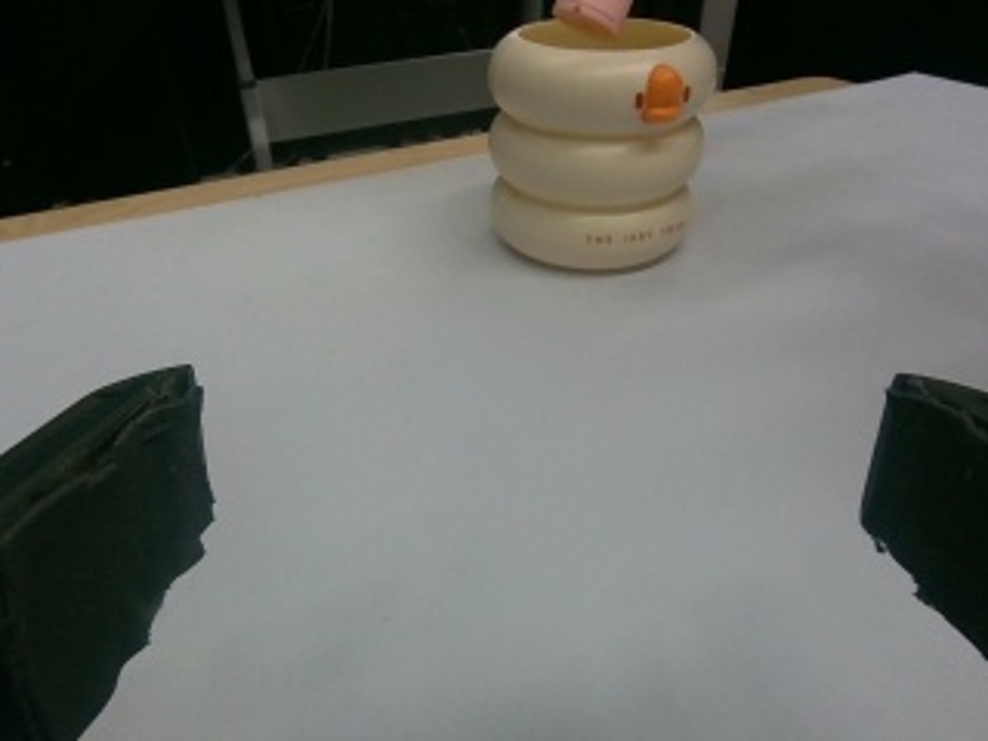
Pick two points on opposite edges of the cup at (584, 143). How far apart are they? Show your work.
Physical size ≈ 9.7 cm
Edges: (489, 143), (702, 143)
Size in the image = 702 - 489 = 213 px
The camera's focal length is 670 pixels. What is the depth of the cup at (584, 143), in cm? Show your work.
Depth = focal length × physical size / size in the image = 670 × 9.7 / 213 = 30.5 cm
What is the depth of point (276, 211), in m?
0.398
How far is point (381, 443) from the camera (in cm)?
23.4
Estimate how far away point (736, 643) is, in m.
0.171
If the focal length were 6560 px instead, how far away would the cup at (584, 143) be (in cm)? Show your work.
Depth = focal length × physical size / size in the image = 6560 × 9.7 / 213 = 298.7 cm
